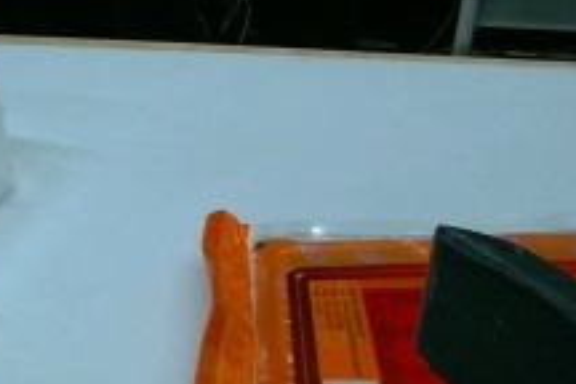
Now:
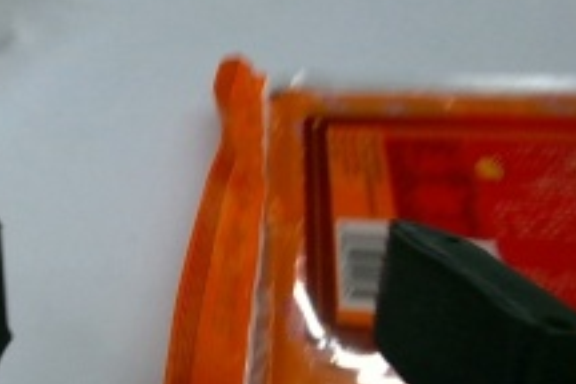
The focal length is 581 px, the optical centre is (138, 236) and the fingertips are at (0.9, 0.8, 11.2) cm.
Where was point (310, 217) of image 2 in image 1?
[299, 378]
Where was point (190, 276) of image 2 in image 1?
out of view
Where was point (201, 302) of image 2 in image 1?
out of view
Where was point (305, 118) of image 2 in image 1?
[288, 270]
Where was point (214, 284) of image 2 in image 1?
out of view
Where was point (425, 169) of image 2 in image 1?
[402, 322]
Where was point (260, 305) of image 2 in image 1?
out of view
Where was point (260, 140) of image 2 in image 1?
[248, 291]
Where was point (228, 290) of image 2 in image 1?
out of view
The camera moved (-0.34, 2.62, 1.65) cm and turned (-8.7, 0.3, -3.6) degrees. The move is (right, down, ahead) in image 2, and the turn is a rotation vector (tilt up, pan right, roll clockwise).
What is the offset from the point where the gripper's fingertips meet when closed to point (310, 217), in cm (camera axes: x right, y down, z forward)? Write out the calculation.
Same point in image 1: (299, 378)
Lens distortion: small
With the camera's turn undone = (299, 378) rotated by (8.7, -0.3, 3.6) degrees = (285, 296)
Shift in y = 296 − 217 = 79 px
Pixels from centre = 296 − 236 = 60 px
Depth = (focal length × move down − pixels from centre × move ahead) / shift = (581 × 2.62 − 60 × 1.65) / 79 = (1522.22 − 99) / 79 = 1423.22 / 79 = 18.0 cm
Right of the camera = (x − centre x) × depth / focal length = (310 − 138) × 18.0 / 581 = 5.3 cm
Down from the camera = (y − centre y) × depth / focal length = (217 − 236) × 18.0 / 581 = -0.6 cm
Offset = (right, down, depth) − fingertips = (5.3, -0.6, 18.0) − (0.9, 0.8, 11.2) = (4.4, -1.4, 6.8) cm
Between the fingers? no
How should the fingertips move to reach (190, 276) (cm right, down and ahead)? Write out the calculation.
Same point in image 1: out of view, so can't triangulate
Depth by eye ≈ 17.4 cm
Right of the camera = (x − centre x) × depth / focal length = (190 − 138) × 17.4 / 581 = 1.6 cm
Down from the camera = (y − centre y) × depth / focal length = (276 − 236) × 17.4 / 581 = 1.2 cm
Offset = (right, down, depth) − fingertips = (1.6, 1.2, 17.4) − (0.9, 0.8, 11.2) = (0.7, 0.4, 6.2) cm
Between the fingers? no
